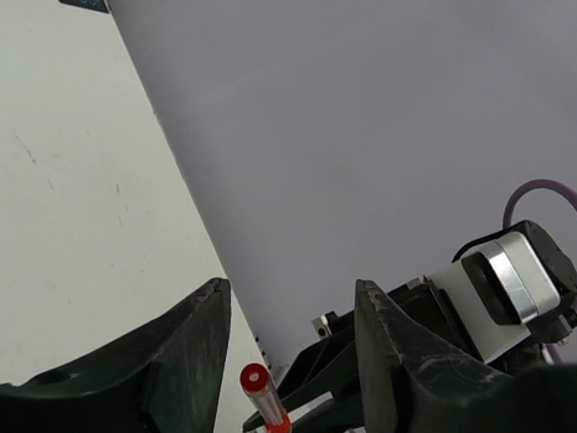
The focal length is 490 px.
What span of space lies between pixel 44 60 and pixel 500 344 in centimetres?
58.8

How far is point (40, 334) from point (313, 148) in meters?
0.483

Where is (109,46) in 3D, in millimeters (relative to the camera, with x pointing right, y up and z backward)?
(-261, 248, -729)

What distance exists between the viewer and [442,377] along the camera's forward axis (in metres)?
0.071

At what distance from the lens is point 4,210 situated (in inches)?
18.81

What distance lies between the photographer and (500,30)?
67.6 centimetres

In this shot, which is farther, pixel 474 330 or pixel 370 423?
pixel 474 330

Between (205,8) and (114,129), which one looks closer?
(114,129)

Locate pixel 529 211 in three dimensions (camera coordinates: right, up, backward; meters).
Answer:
(0.358, 0.008, -0.708)

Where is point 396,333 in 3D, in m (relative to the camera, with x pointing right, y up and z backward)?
(0.022, -0.023, -0.096)

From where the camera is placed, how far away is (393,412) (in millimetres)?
80

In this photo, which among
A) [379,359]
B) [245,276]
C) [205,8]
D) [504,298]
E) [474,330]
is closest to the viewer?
[379,359]

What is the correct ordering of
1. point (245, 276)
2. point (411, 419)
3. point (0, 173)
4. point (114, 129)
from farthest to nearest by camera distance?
1. point (245, 276)
2. point (114, 129)
3. point (0, 173)
4. point (411, 419)

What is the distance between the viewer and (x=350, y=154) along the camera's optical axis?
0.780m

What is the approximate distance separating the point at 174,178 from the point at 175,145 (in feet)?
0.344

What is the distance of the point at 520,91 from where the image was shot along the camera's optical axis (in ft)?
2.250

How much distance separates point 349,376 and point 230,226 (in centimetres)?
61.8

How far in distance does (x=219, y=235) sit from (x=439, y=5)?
50.9 cm

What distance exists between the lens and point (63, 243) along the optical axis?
531 mm

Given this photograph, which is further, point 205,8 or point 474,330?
point 205,8

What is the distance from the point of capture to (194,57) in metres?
0.810

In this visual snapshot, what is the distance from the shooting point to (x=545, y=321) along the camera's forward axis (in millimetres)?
234

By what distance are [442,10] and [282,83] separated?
0.851ft
